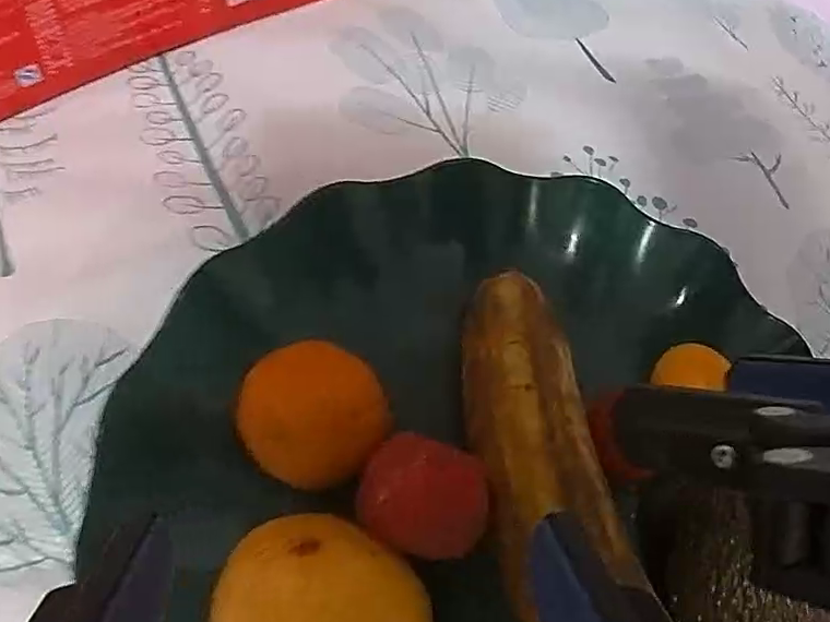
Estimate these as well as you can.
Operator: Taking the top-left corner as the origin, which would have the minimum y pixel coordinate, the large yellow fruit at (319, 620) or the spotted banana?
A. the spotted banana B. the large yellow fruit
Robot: A. the spotted banana
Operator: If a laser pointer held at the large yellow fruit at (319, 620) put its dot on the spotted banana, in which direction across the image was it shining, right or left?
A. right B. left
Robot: A. right
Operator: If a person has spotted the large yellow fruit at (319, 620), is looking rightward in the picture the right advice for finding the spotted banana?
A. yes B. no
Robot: A. yes
